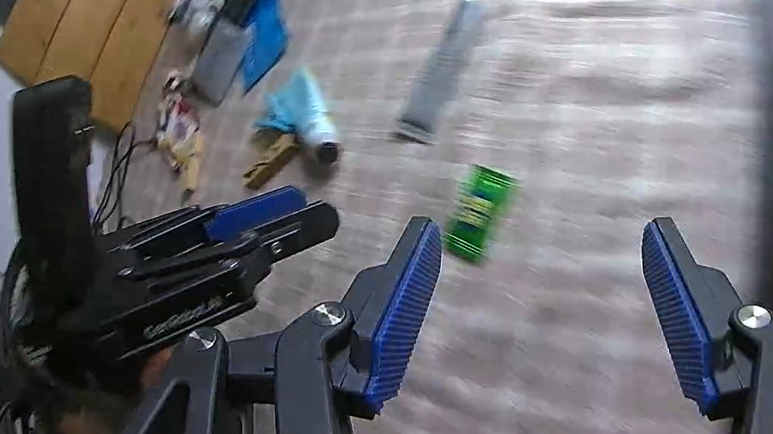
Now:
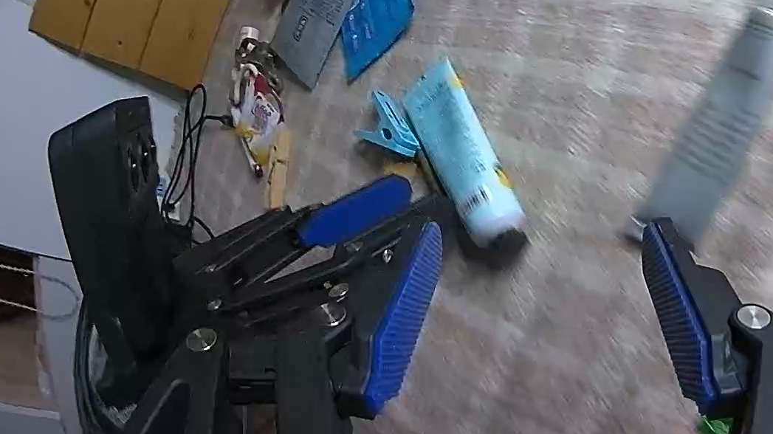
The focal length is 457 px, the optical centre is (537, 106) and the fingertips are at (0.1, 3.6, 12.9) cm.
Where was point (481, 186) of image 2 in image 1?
[314, 121]
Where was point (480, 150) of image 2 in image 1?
[317, 104]
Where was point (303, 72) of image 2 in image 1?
[214, 93]
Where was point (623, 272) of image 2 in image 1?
[393, 156]
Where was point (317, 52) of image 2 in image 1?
[225, 77]
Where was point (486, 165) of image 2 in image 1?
[320, 111]
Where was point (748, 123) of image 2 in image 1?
[451, 55]
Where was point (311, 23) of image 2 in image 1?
[221, 58]
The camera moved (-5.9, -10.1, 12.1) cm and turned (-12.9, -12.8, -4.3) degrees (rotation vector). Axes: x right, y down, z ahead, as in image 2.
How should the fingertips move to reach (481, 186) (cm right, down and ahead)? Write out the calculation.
In image 1: (314, 121)
Lens distortion: noticeable, but triangulation still works here
Corrected for the turn = (314, 121) rotated by (12.9, 12.8, 4.3) degrees = (430, 7)
Shift in y = 7 - 186 = -179 px
Pixels from centre = 7 - 106 = -99 px
Depth = (focal length * move down - pixels from centre * move ahead) / shift = (457 * (-10.1) - (-99) * 12.1) / (-179) = (-4615.7 - (-1197.9)) / (-179) = -3417.8 / (-179) = 19.1 cm
Right of the camera = (x - centre x) * depth / focal length = (481 - 537) * 19.1 / 457 = -2.3 cm
Down from the camera = (y - centre y) * depth / focal length = (186 - 106) * 19.1 / 457 = 3.3 cm
Offset = (right, down, depth) - fingertips = (-2.3, 3.3, 19.1) - (0.1, 3.6, 12.9) = (-2.4, -0.3, 6.2) cm
Would the fingertips close on that exact spot? no
